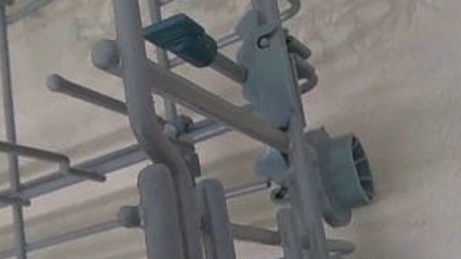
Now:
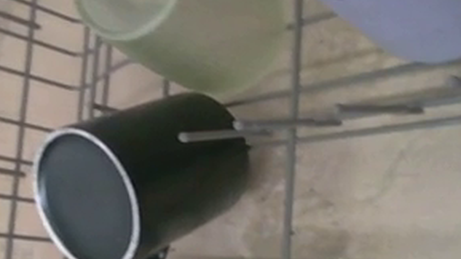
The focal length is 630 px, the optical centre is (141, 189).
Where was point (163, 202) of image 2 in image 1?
out of view
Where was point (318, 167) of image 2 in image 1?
out of view
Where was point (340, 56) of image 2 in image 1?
out of view
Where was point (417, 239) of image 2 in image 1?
out of view
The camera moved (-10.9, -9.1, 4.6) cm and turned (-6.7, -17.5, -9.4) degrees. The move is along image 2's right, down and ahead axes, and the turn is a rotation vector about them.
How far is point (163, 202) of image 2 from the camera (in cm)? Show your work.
Match in image 1: out of view, so can't triangulate
Depth by eye ≈ 31.3 cm
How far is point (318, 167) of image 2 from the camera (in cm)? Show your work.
Match in image 1: out of view, so can't triangulate
Depth by eye ≈ 37.0 cm
